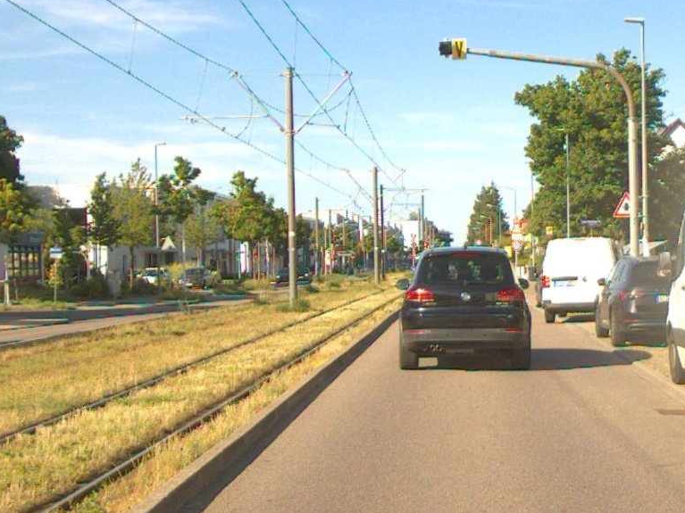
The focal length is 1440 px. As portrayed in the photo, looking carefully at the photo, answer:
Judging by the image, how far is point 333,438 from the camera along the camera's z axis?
1255 centimetres

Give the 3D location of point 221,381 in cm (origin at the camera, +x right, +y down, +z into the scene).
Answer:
(-153, 154, 1888)

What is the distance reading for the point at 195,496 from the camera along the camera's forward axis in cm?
936

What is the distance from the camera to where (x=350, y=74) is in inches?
1772

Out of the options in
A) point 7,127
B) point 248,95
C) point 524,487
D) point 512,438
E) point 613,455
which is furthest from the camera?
point 7,127

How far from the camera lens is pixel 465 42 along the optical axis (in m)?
29.7

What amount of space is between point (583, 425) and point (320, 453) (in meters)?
3.10

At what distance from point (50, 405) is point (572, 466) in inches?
291

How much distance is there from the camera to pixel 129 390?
18639 millimetres

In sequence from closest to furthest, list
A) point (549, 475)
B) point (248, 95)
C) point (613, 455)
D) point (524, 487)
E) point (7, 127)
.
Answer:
point (524, 487)
point (549, 475)
point (613, 455)
point (248, 95)
point (7, 127)

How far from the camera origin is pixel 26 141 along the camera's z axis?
7756 centimetres

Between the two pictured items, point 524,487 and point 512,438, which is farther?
point 512,438

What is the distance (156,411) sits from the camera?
14807 mm

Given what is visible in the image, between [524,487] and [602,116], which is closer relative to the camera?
[524,487]

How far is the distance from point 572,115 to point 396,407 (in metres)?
65.5

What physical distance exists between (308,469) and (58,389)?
8361mm

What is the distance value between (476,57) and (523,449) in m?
19.0

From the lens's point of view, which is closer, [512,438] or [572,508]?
[572,508]

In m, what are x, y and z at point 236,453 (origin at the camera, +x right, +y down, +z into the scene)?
(-0.79, 1.41, 10.99)

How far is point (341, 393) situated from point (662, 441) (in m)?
5.26

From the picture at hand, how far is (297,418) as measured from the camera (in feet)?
46.3

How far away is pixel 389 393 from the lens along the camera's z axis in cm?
1642

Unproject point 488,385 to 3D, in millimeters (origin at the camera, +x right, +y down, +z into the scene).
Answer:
(1771, 1496, 17428)
